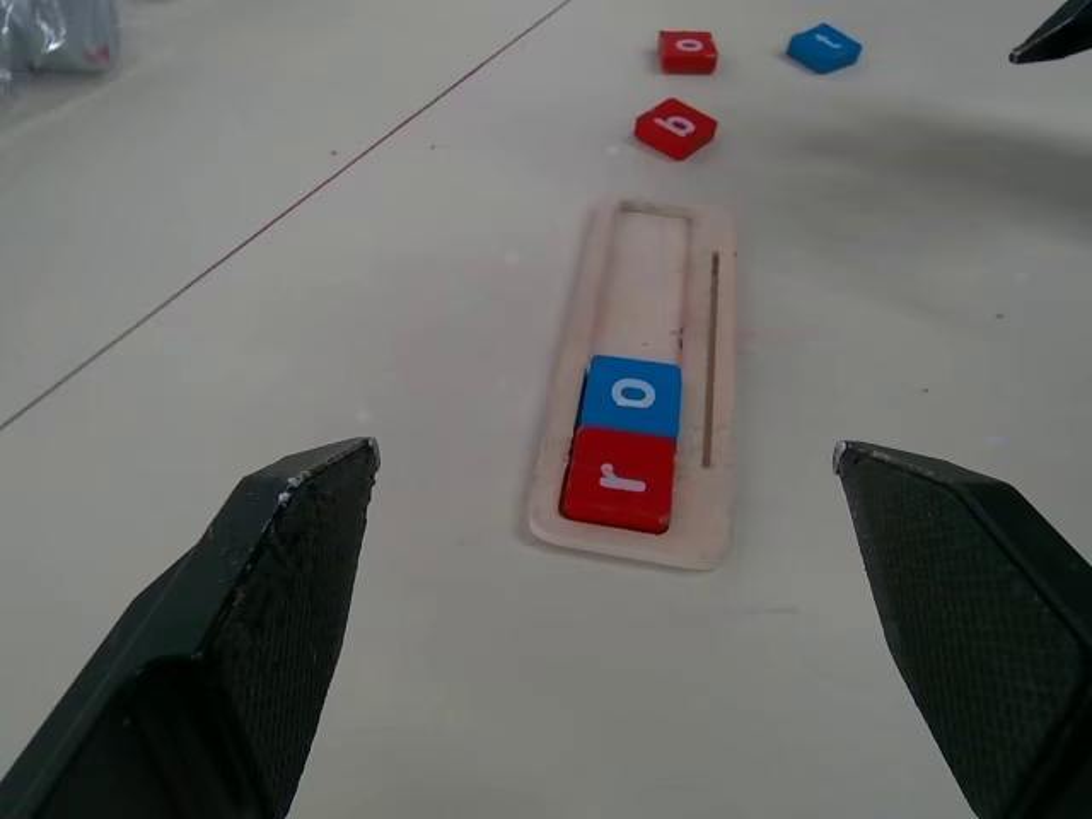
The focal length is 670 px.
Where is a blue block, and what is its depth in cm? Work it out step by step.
Pixel: (632, 393)
Edges: (585, 388), (680, 402)
Size in pixels = √((680 - 585)² + (402 - 388)²) = 96 px
Actual size ≈ 3.0 cm
Depth = focal length × actual size / size in pixels = 670 × 3.0 / 96 = 20.9 cm
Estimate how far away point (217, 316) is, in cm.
24.1
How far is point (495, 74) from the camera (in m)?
0.351
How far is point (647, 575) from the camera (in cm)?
18.4
